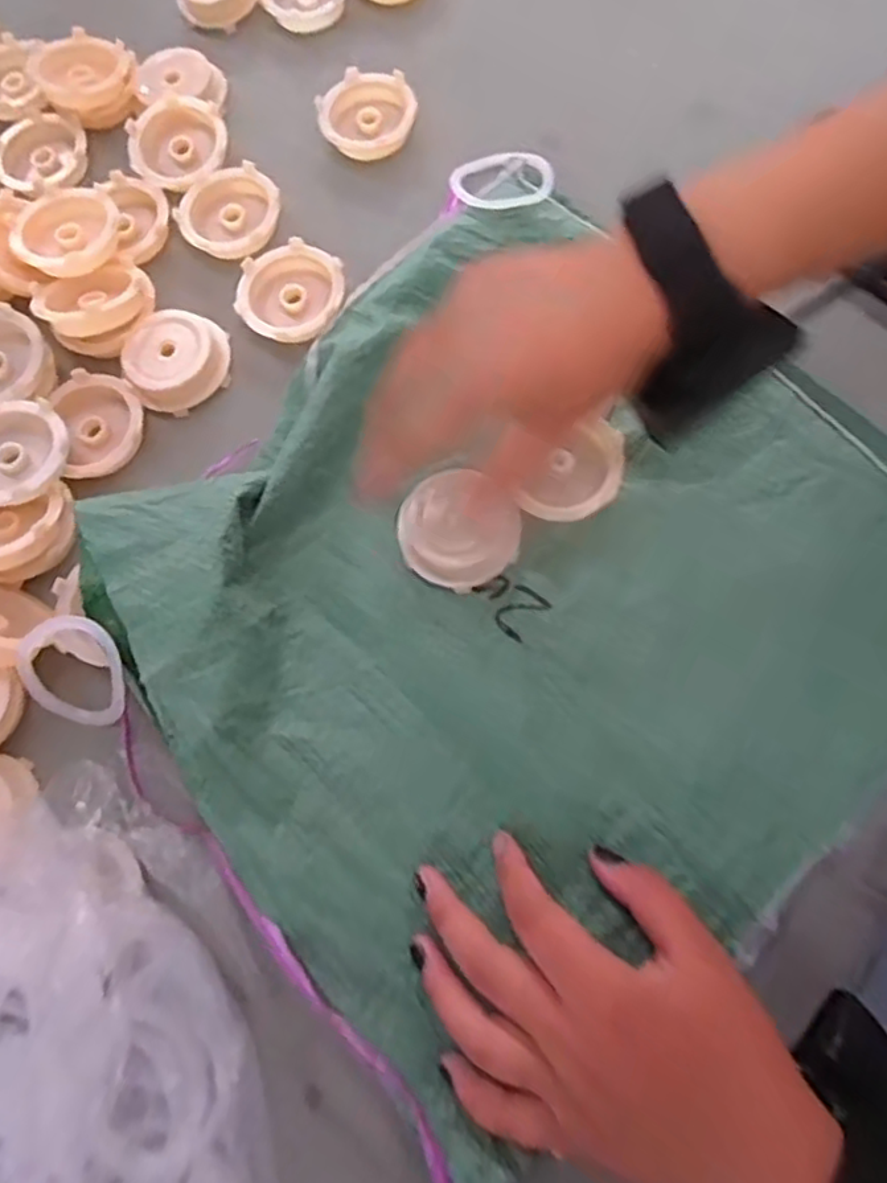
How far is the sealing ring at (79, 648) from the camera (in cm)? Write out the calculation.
Edges: (73, 614), (73, 723)
Physical size ≈ 4.9 cm
Apparent size = 723 - 614 = 109 px
Focal length ≈ 780 px
Distance from the camera = focal length · physical size / apparent size = 780 · 4.9 / 109 = 35.1 cm
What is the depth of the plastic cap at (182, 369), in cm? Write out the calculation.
Edges: (119, 361), (231, 361)
Physical size ≈ 5.9 cm
Apparent size = 231 - 119 = 112 px
Distance from the camera = focal length · physical size / apparent size = 780 · 5.9 / 112 = 41.1 cm
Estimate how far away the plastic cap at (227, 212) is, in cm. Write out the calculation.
Edges: (173, 212), (280, 212)
Physical size ≈ 6.2 cm
Apparent size = 280 - 173 = 107 px
Distance from the camera = focal length · physical size / apparent size = 780 · 6.2 / 107 = 45.2 cm
